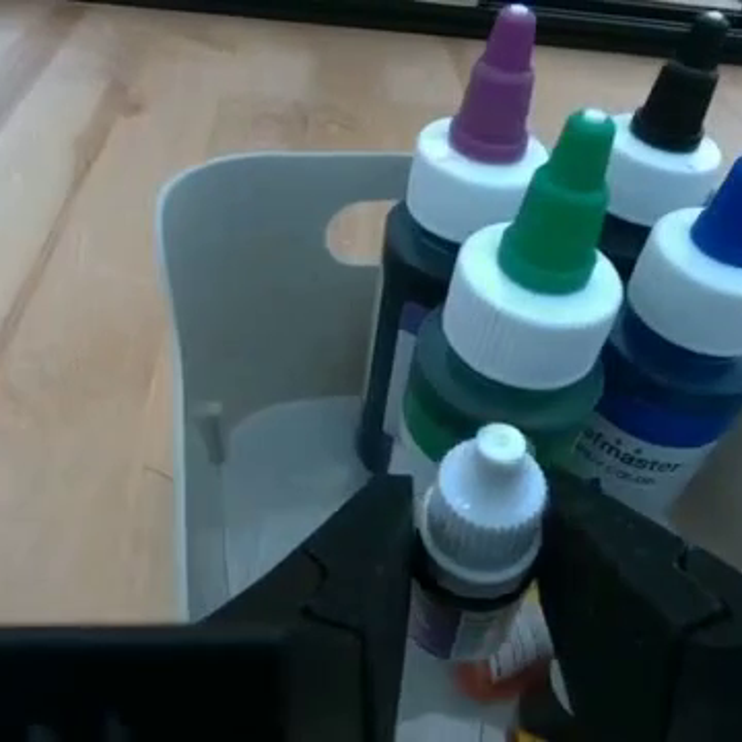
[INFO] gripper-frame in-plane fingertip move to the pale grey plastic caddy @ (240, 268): Left 5.2 centimetres, up 2.2 centimetres
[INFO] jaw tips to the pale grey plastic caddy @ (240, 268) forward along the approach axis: 6.8 centimetres
